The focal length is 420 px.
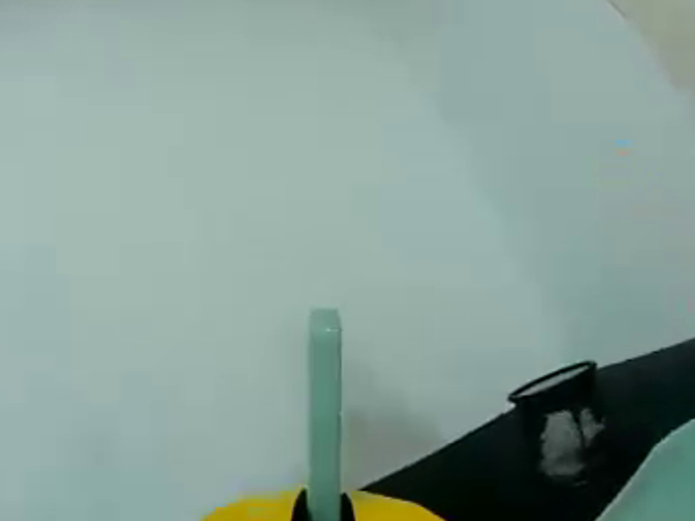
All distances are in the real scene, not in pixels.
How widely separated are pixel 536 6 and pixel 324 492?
90.9 cm

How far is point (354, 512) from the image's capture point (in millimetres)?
91

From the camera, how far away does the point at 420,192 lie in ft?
2.73

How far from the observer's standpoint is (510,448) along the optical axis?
494mm

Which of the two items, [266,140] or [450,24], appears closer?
[266,140]

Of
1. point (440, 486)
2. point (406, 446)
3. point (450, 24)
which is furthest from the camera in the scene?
point (450, 24)

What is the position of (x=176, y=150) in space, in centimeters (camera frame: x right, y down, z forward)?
(-29.6, -19.8, 68.3)

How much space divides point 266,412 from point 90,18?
929 millimetres

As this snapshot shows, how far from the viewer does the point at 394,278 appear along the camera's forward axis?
0.74m

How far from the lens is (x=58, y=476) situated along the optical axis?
434 millimetres

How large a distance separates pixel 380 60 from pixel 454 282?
0.57 meters

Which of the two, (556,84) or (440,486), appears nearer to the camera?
(440,486)

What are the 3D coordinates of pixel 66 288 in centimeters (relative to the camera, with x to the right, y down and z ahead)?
(-42.2, 3.4, 53.6)

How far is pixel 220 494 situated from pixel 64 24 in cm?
101.5

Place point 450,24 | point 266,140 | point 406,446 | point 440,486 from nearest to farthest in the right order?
point 440,486 → point 406,446 → point 266,140 → point 450,24

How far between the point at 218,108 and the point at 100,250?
350 millimetres

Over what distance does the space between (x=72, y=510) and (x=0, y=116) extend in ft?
2.35

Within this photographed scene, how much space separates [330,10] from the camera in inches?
38.54

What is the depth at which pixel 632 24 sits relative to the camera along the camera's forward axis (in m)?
0.52

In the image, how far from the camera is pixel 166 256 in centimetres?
61.2

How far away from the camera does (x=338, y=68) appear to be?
89.5 centimetres

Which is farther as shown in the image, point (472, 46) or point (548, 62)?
point (472, 46)

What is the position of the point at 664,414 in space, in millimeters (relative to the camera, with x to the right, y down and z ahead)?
(334, 149, 327)
